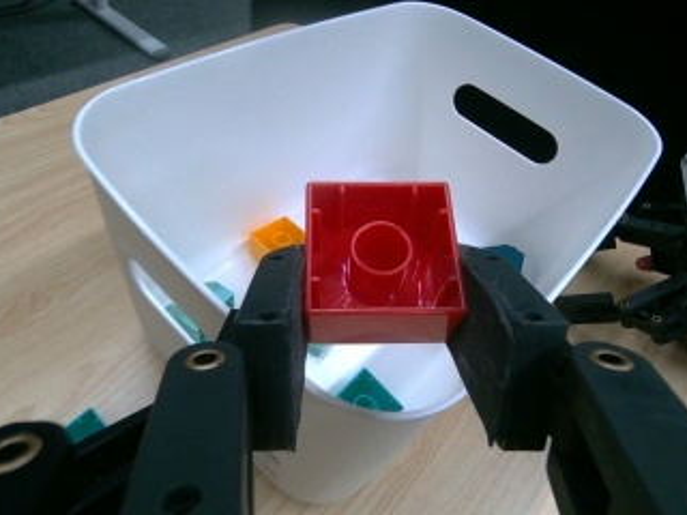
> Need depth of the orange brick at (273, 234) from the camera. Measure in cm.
About 31.7 cm.
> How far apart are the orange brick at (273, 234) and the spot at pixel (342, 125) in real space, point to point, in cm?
About 9.3 cm.
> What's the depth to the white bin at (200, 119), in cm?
About 23.2 cm.
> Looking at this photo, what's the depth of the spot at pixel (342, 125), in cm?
About 33.3 cm.
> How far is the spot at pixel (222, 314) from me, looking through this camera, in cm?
About 13.5 cm.
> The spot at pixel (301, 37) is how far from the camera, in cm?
About 25.2 cm.
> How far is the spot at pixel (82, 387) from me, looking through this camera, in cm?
About 25.4 cm.
